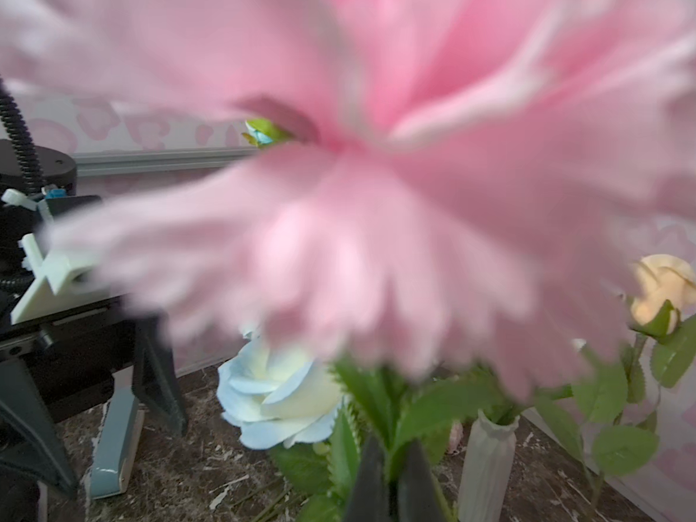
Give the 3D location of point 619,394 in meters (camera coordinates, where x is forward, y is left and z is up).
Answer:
(0.288, -0.208, -0.094)

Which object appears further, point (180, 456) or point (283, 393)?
point (180, 456)

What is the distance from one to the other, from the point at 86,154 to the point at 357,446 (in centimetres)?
73.1

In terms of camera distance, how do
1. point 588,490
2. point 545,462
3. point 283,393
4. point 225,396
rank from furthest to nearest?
point 545,462, point 588,490, point 225,396, point 283,393

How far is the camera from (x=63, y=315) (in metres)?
0.275

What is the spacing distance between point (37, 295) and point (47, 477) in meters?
0.093

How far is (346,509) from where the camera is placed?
0.073 meters

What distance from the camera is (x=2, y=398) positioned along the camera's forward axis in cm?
23.7

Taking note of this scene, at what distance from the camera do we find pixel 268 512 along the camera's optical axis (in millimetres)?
594

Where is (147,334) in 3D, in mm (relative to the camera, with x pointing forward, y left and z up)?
(285, 133, -45)

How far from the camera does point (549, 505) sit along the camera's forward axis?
0.598 m

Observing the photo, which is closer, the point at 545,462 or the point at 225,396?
the point at 225,396

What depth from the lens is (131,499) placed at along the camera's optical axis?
0.620 metres

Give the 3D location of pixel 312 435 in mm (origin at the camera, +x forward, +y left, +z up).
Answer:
(174, 14, -68)

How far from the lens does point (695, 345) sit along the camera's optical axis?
0.950 feet

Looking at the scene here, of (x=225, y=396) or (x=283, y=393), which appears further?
(x=225, y=396)

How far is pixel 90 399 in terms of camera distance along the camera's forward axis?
30.1 centimetres

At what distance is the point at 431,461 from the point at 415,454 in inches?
1.04

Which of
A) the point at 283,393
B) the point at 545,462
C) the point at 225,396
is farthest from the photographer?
the point at 545,462

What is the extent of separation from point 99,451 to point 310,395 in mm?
595

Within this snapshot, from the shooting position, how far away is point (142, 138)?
71.3 centimetres

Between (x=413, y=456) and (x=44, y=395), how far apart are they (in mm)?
289
